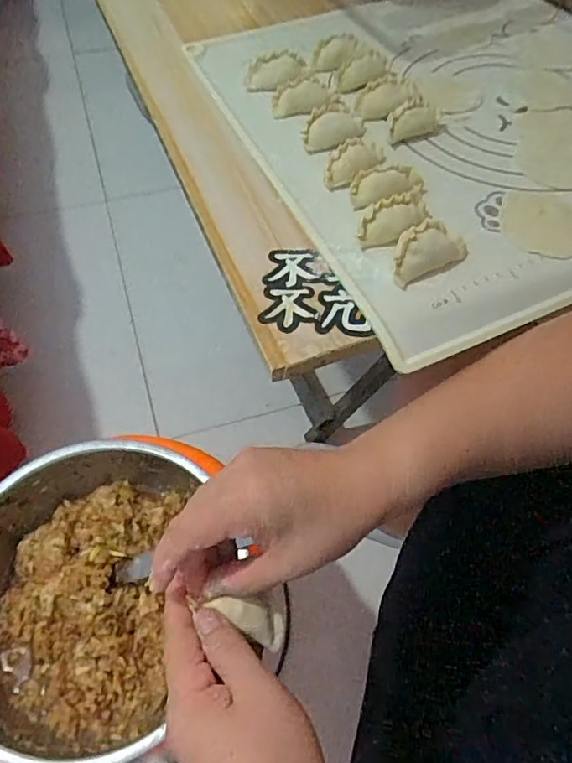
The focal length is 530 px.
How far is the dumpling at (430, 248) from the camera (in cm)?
36.4
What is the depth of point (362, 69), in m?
0.464
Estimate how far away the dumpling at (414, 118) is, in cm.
43.9
